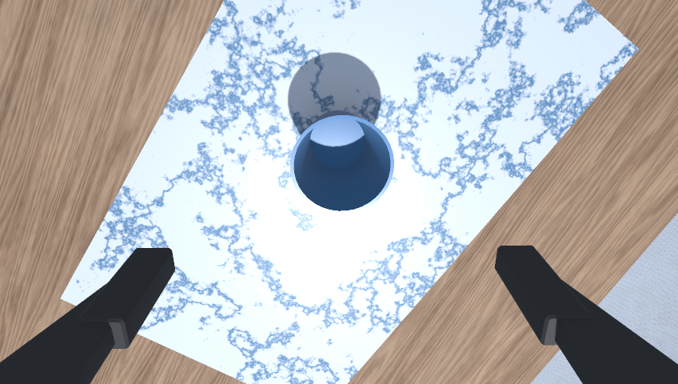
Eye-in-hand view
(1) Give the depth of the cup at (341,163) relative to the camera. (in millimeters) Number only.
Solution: 444
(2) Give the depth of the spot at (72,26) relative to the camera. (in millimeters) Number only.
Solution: 389
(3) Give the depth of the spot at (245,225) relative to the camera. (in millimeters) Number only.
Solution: 468
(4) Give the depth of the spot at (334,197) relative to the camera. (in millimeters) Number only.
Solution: 398
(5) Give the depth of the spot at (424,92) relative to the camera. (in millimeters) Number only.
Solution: 426
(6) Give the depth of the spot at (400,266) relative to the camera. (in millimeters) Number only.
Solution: 498
